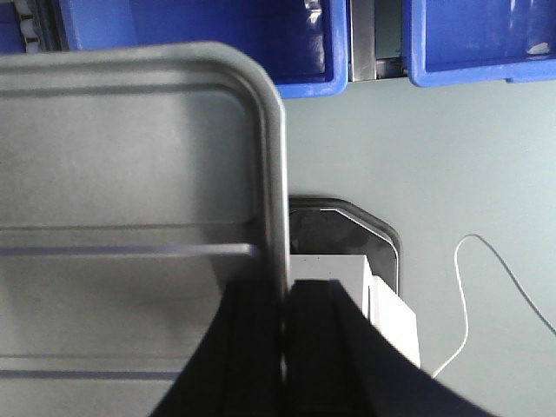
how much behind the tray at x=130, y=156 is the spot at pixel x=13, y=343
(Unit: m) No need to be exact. 0.03
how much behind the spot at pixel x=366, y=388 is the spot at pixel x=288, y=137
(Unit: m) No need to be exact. 1.12
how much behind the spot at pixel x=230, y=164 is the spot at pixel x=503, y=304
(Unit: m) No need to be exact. 0.99
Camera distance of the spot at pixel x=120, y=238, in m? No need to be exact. 0.12
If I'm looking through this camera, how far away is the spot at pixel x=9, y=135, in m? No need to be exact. 0.12
